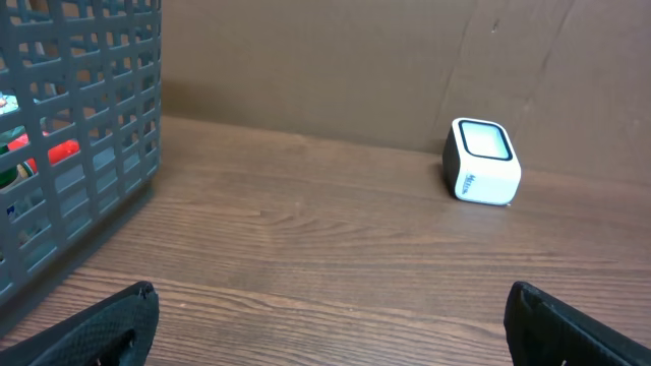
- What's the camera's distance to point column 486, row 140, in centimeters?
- 50.1 centimeters
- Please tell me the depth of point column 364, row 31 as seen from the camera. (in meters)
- 0.543 meters
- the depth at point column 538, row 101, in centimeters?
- 57.1 centimeters
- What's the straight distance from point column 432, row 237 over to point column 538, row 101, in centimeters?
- 35.9 centimeters
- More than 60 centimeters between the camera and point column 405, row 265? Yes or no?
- no
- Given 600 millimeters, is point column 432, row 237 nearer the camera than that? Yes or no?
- yes
